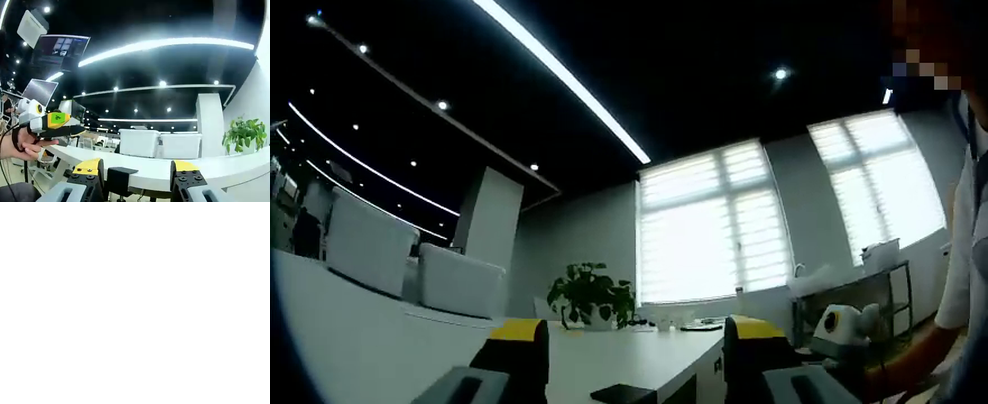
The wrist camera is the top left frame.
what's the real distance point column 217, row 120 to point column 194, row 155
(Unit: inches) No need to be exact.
93 in.

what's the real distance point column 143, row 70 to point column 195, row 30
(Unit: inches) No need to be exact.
67 in.

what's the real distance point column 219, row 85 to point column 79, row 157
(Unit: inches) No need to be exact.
142 in.

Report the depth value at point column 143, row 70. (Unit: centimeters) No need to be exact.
292 cm.

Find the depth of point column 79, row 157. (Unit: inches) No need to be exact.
10 in.

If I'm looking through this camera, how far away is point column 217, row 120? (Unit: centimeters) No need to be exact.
242 cm.

